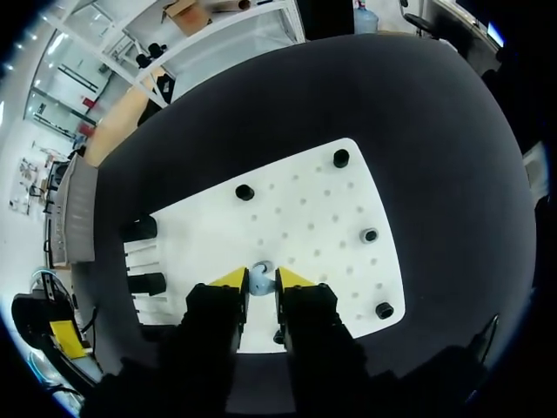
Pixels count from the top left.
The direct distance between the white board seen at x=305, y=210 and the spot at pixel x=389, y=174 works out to 8 centimeters.
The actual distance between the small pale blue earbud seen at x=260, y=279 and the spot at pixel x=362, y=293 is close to 8 centimeters.
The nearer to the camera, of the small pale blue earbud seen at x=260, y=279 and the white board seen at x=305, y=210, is the small pale blue earbud.
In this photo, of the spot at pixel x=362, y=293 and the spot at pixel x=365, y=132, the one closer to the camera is the spot at pixel x=362, y=293.
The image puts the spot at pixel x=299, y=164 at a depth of 15 centimeters.
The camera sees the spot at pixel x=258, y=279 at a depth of 11 centimeters.
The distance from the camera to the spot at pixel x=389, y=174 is 13 centimeters.
